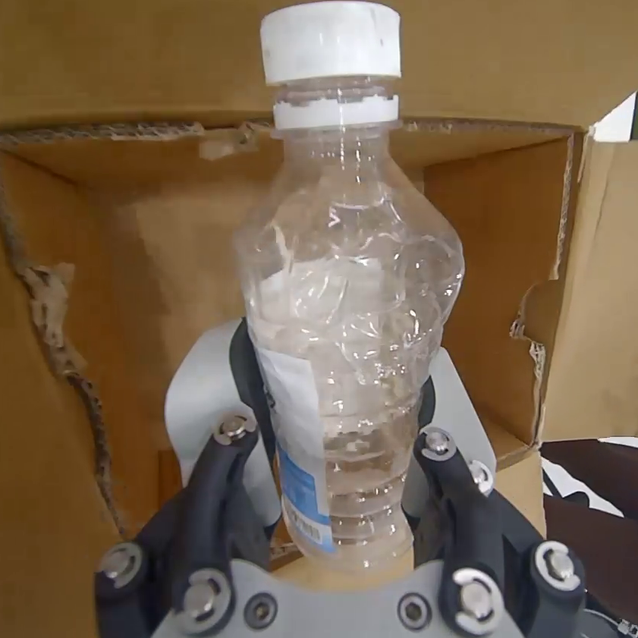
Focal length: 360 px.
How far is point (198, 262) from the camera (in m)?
0.290
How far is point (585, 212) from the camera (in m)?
0.221
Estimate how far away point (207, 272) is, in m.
0.295
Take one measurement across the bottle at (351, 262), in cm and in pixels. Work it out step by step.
Real size ≈ 16.6 cm
Edge pixels: (322, 2), (385, 566)
Size in pixels = √((385 − 322)² + (566 − 2)²) = 568 px
